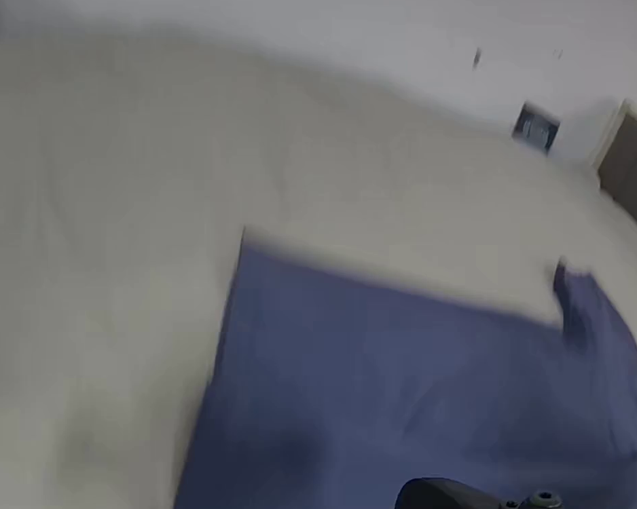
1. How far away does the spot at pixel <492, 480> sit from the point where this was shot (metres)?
I'd say 0.285m.
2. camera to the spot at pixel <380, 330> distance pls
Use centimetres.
The depth is 35.8cm.
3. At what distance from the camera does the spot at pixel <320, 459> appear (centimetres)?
I'd say 25.1cm.
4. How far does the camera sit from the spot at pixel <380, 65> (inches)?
The spot at pixel <380, 65> sits about 43.1in away.
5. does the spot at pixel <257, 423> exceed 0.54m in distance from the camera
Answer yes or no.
no
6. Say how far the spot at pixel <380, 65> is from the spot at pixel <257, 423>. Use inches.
Close to 43.7in.
